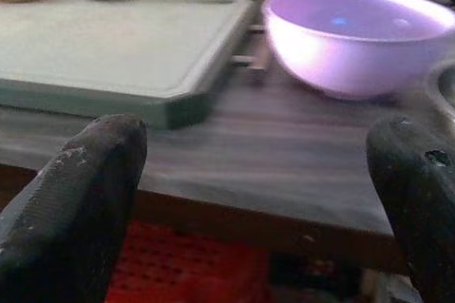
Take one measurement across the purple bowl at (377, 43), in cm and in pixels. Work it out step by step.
Physical size ≈ 11.7 cm
Edge pixels: (271, 43), (447, 43)
Apparent size = 447 - 271 = 176 px
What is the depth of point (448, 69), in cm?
27.7
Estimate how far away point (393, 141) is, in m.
0.09
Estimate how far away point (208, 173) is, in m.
0.22
